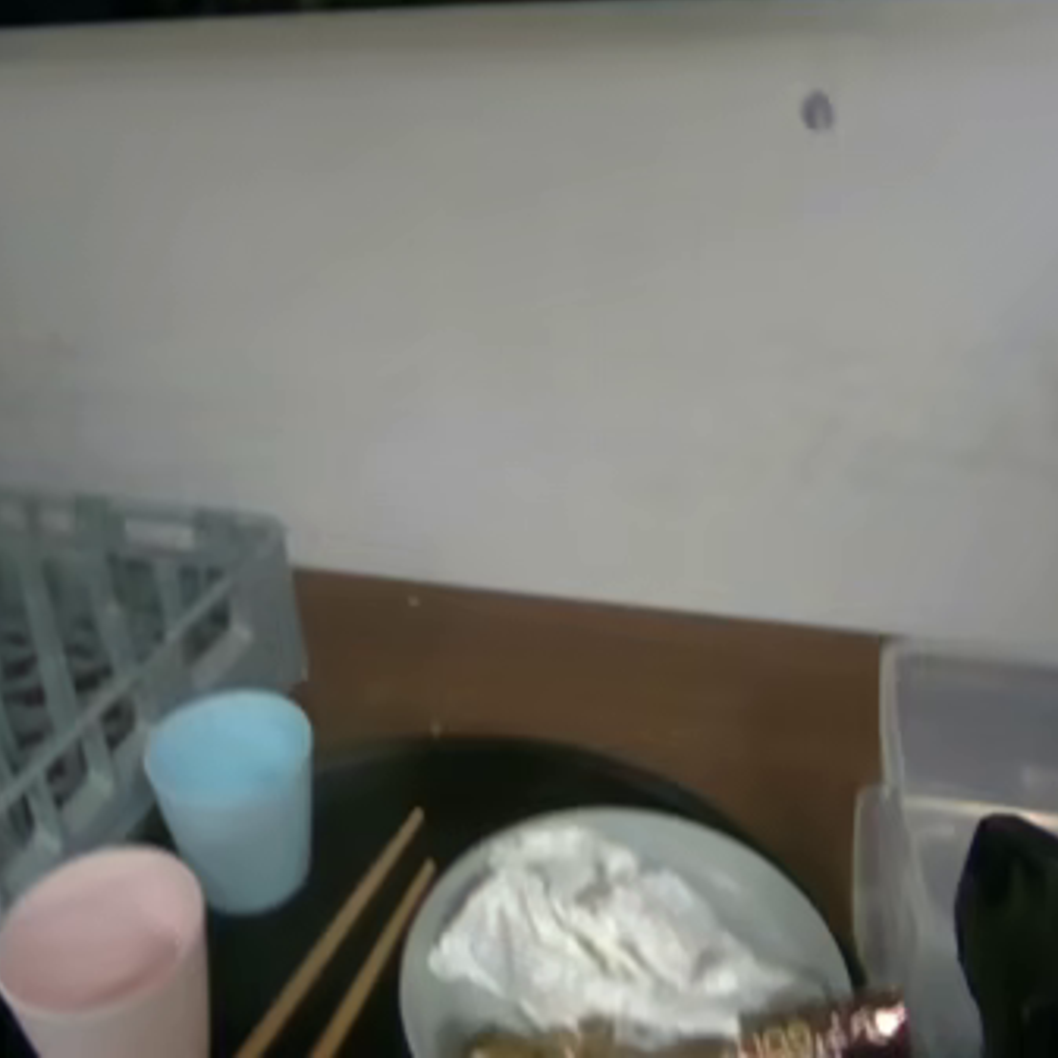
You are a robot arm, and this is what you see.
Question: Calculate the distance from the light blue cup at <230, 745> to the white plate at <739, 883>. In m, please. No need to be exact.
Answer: About 0.25 metres.

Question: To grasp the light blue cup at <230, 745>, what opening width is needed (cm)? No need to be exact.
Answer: Something like 7 centimetres.

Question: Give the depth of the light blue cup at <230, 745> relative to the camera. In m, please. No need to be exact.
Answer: It's 0.49 metres away.

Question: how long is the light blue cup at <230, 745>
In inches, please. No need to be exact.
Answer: I'd say 4 inches.

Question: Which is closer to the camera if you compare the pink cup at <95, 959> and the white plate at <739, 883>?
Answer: The pink cup, I think.

